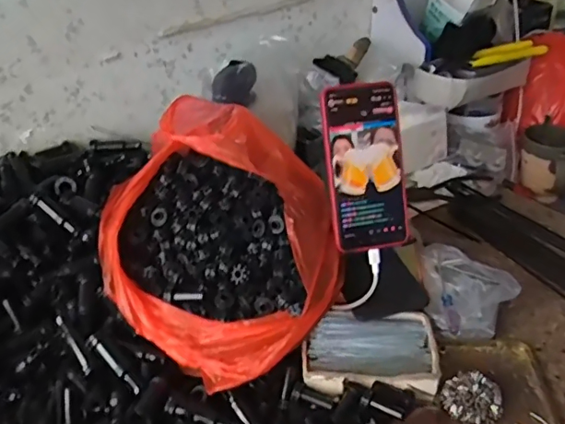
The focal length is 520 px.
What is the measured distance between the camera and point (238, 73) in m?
0.657

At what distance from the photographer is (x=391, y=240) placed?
52.6 centimetres

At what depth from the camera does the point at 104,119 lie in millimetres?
725

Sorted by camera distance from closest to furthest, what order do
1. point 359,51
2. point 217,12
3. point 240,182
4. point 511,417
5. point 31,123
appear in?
1. point 511,417
2. point 240,182
3. point 31,123
4. point 217,12
5. point 359,51

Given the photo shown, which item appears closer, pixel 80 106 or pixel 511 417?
pixel 511 417

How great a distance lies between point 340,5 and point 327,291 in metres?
0.572

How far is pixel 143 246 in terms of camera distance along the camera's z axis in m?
0.527

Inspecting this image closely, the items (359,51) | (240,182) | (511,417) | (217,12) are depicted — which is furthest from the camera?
(359,51)

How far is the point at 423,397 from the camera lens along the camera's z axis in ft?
1.588

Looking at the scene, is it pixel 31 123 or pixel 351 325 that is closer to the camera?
pixel 351 325

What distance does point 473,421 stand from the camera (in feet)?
1.492

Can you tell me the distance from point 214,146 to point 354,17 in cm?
50.4

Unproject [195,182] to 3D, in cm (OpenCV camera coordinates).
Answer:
(-9.5, -3.2, 56.9)

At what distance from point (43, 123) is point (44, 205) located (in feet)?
0.537

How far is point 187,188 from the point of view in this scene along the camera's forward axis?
0.565 m

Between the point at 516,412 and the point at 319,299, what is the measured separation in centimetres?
20.9

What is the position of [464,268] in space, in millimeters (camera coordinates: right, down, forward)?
(212, 66, 599)

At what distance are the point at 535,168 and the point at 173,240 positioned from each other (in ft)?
1.969

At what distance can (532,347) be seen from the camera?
1.742ft

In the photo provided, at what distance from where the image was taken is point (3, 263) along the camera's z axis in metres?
0.546

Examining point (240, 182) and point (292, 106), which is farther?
point (292, 106)

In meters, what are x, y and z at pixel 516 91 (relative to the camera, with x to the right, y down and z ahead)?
(0.393, -0.202, 0.860)

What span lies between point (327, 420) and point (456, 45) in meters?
0.682
